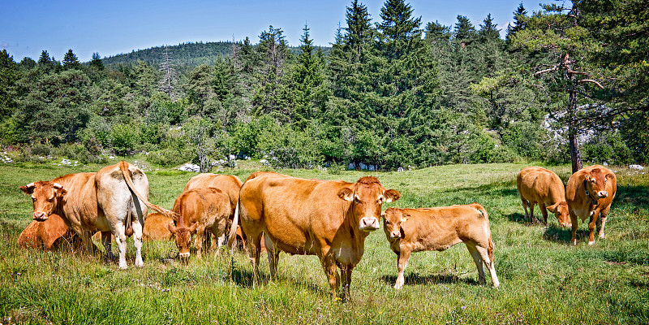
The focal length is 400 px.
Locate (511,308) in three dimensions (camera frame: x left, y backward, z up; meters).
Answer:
(-2.67, -5.71, -2.08)

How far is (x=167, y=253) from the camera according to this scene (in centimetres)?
934

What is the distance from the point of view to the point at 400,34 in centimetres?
5275

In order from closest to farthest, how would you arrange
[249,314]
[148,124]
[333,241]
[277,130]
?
[249,314] < [333,241] < [277,130] < [148,124]

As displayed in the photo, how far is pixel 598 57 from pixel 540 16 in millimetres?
8971

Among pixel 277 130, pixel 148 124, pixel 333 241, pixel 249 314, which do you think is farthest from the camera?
pixel 148 124

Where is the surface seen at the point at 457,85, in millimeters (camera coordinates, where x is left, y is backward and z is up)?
(-22682, -68062, 13030)

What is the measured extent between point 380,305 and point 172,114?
230ft

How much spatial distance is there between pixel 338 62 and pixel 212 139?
2376 centimetres

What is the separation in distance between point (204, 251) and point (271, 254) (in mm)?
2817

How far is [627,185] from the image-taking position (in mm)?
16703

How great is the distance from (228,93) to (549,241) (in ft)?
218

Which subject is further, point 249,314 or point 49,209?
point 49,209

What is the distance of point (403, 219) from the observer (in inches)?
304

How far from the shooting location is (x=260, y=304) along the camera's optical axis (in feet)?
17.4

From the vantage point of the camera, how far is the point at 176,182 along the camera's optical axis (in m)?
29.4

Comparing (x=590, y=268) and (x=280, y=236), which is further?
(x=590, y=268)

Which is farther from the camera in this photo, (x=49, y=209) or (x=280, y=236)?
(x=49, y=209)

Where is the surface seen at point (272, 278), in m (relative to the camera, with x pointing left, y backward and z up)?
(0.92, -7.03, -2.03)

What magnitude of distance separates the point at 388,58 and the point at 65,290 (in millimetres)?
51331

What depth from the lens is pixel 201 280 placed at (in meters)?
6.49

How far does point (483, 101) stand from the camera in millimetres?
64250

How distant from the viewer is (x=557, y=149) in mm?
34562
